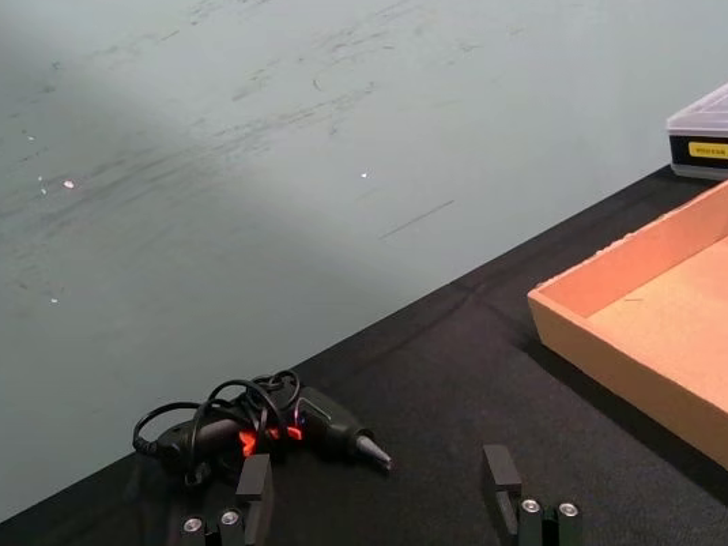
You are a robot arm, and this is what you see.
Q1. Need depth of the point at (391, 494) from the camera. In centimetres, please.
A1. 29.0 cm from the camera.

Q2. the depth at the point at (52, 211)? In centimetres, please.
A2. Maybe 58.8 cm.

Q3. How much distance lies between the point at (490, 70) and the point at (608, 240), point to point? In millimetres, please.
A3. Looks like 360 mm.

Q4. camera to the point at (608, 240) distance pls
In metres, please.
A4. Around 0.427 m.

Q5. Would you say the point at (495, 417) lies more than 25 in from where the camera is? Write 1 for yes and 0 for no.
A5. 0

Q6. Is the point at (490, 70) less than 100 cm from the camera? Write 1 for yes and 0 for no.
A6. 1

